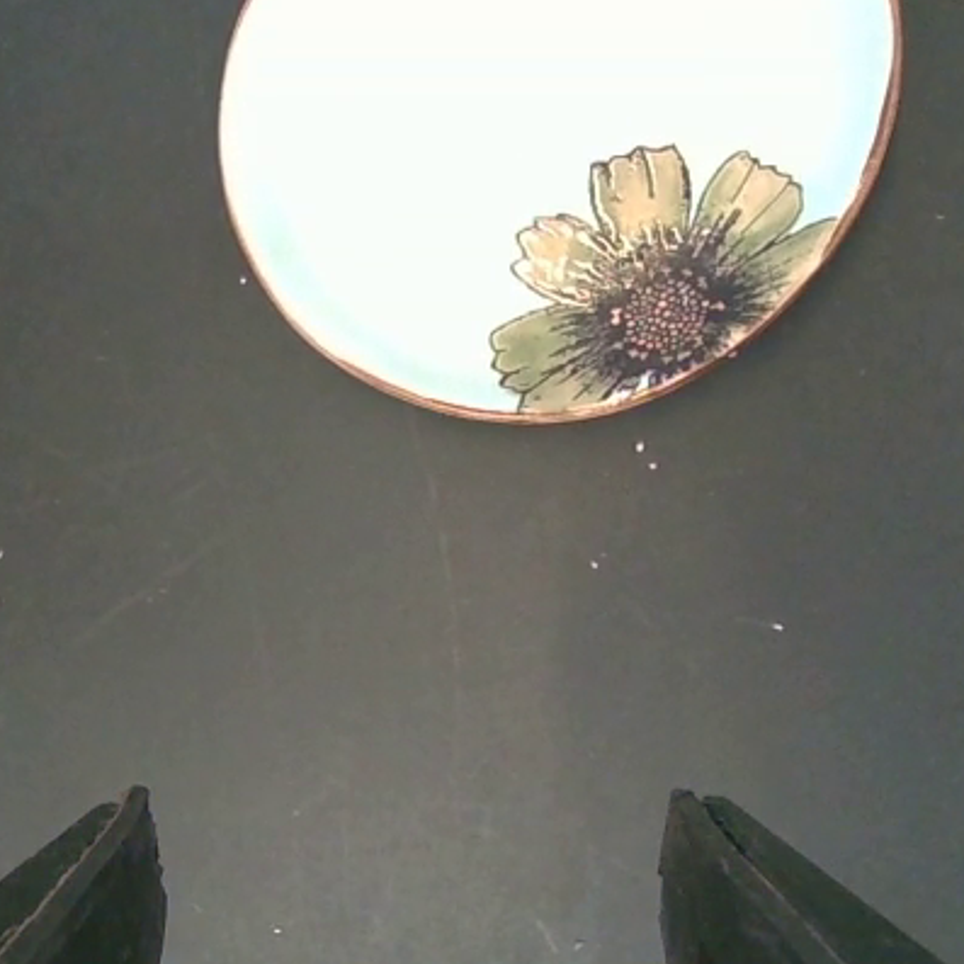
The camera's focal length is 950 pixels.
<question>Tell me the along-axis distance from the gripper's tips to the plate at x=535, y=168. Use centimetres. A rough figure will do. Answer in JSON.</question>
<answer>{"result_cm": 24}</answer>
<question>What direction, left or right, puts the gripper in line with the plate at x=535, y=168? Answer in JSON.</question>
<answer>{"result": "right"}</answer>
